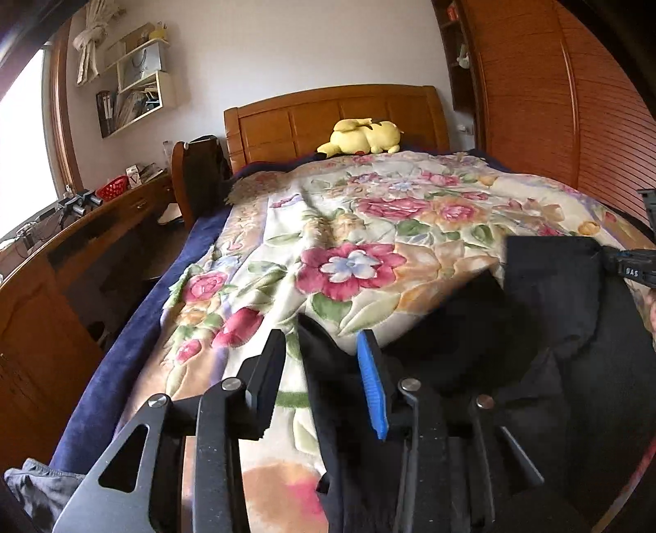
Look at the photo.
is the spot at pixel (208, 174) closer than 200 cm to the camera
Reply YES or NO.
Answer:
YES
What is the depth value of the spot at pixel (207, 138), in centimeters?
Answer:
131.0 cm
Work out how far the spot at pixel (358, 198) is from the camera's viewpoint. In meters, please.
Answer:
0.831 m
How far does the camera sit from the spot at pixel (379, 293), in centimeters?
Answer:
39.9 cm
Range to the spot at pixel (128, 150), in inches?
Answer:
51.6 in
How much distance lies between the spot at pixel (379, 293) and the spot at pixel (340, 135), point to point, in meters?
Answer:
1.152 m
